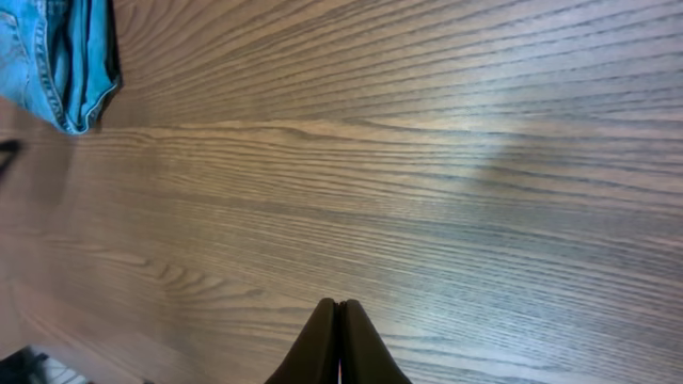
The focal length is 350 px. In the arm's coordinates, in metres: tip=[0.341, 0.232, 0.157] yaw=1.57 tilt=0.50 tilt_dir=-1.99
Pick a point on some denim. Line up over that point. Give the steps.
Denim: pixel (60, 78)
Where the gripper would land: (447, 192)
Error right in the picture ≈ -0.410 m
Error up in the picture ≈ 0.089 m
Picture right, in the arm's axes = (cos(yaw), sin(yaw)) = (cos(1.57), sin(1.57)) = (0.001, 1.000)
Picture up, in the arm's axes = (-sin(yaw), cos(yaw)) = (-1.000, 0.001)
Move = error right × picture right + error up × picture up = -0.410 × (0.001, 1.000) + 0.089 × (-1.000, 0.001) = (-0.089, -0.410) m
Goal = tip + move = (0.341, 0.232) + (-0.089, -0.410) = (0.252, -0.178) m
Distance to move = √((-0.089)² + (-0.410)²) = 0.420 m
Lined up before the move (within 0.02 m)? 0.420 ≥ 0.02, so no
